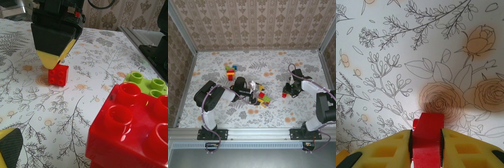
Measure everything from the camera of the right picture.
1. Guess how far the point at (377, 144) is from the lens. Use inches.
2.8
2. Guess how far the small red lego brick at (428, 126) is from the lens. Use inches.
3.9
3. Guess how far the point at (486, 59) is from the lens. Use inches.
3.5
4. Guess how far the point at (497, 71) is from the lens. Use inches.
3.5
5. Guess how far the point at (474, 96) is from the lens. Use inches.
4.0
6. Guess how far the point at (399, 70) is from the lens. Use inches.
4.8
